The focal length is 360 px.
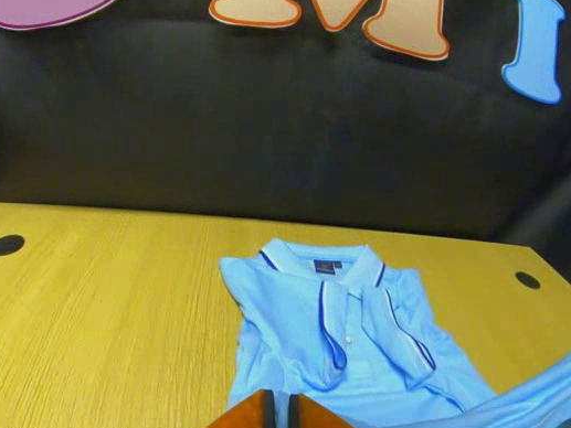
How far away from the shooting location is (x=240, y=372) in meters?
0.26

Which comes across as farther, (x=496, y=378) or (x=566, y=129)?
(x=566, y=129)

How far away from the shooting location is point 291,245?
1.551 feet

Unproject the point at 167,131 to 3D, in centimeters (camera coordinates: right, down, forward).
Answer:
(-16.2, -13.3, 46.0)

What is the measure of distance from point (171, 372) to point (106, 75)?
42.0cm

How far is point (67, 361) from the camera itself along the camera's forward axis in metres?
0.24

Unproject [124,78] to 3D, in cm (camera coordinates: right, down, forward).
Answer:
(-21.3, -21.2, 40.8)

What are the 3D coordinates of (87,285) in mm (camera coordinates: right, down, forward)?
(-223, 85, 345)

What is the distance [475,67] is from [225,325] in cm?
54.3

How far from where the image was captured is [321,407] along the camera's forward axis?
11.8 cm

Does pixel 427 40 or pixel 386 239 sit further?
pixel 386 239

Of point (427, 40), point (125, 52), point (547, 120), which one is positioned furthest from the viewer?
point (547, 120)

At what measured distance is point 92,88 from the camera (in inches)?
15.96

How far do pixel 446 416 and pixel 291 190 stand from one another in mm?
405

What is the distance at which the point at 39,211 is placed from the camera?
47.6 cm

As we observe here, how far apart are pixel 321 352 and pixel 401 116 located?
389 millimetres

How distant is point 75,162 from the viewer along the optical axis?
0.46 metres

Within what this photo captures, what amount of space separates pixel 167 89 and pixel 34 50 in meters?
0.22

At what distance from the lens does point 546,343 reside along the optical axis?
0.34 metres

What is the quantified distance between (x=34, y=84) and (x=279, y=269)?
460 millimetres

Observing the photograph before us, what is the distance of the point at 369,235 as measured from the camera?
1.822 feet

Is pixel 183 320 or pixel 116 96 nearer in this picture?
pixel 183 320

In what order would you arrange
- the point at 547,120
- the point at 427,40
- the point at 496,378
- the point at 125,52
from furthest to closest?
1. the point at 547,120
2. the point at 427,40
3. the point at 125,52
4. the point at 496,378
